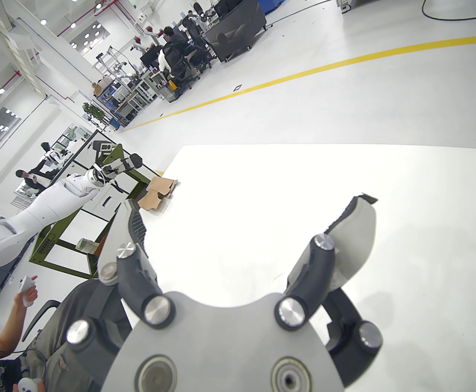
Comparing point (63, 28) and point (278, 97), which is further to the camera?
point (63, 28)

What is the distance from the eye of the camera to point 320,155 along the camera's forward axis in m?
0.391

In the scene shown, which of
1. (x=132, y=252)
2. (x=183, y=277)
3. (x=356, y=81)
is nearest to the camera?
(x=132, y=252)

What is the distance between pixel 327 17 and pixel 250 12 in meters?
1.155

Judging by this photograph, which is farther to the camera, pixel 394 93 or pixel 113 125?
pixel 113 125

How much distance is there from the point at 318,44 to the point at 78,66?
482.8 centimetres

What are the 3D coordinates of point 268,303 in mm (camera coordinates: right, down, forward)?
(12, 42, 61)

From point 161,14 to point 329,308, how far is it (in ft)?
24.258

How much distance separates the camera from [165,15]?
4.931 metres

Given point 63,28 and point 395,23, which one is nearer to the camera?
point 395,23

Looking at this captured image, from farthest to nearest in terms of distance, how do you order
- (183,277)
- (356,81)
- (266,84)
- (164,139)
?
(164,139) → (266,84) → (356,81) → (183,277)

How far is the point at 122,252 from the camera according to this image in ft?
0.249

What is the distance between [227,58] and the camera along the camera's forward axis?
3305 mm

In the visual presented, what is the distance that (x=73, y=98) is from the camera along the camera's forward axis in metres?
4.321

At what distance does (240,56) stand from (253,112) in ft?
6.815

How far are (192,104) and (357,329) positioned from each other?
10.719ft

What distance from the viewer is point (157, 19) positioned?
502.4 cm

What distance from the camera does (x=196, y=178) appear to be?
0.637 metres

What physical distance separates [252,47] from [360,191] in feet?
12.346

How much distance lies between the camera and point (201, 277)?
39.7 centimetres

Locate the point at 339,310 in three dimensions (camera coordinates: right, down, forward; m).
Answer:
(0.045, 0.054, 0.071)

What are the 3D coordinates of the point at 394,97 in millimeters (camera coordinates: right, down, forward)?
(1032, -560, 1060)

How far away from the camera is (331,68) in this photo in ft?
5.257
